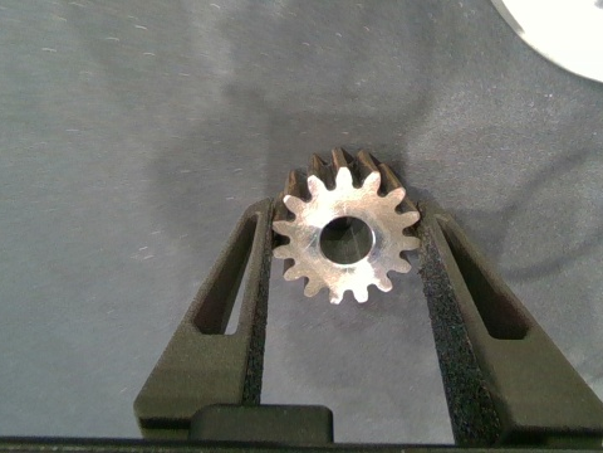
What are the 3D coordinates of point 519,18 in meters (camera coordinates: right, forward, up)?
(0.060, 0.110, 0.058)

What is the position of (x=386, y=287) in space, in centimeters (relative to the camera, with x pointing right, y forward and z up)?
(2.6, 12.2, -1.8)

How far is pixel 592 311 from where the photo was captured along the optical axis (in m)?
0.16

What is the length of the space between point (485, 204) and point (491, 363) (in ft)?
0.26

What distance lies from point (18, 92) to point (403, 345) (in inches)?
6.21

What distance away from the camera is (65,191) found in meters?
0.14

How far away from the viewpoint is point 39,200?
0.14 meters

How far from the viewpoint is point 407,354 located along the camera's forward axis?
6.43 inches

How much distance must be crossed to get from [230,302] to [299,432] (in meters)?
0.04

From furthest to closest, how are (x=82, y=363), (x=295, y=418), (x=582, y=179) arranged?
(x=82, y=363), (x=582, y=179), (x=295, y=418)

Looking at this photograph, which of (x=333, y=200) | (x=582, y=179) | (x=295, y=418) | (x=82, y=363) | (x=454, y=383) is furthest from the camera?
(x=82, y=363)

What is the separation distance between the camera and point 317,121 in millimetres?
126

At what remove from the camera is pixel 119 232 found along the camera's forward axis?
5.54 inches

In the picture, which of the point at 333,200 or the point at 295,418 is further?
the point at 333,200

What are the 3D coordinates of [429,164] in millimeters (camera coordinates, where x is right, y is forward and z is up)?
(42, 132, 20)

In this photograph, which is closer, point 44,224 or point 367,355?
point 44,224

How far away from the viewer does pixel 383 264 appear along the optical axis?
11.9cm

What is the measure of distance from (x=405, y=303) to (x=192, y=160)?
0.09m

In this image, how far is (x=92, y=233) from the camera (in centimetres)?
14.1

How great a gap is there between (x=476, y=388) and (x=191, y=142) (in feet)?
0.34

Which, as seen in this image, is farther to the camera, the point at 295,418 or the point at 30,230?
the point at 30,230

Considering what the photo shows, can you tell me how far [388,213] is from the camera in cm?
11.3

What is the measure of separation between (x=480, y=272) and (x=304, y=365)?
9.5 cm
